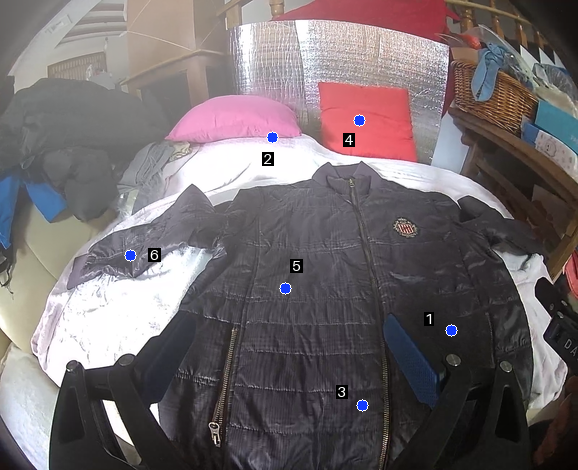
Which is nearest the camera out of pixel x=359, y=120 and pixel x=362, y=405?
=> Pixel x=362, y=405
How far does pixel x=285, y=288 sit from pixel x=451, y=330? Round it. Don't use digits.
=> Twenty-three centimetres
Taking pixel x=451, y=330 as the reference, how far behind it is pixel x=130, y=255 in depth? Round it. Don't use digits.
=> Fourteen centimetres
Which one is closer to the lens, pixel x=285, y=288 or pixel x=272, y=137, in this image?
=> Pixel x=285, y=288
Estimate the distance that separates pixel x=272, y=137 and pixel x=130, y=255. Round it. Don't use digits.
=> Fifty centimetres
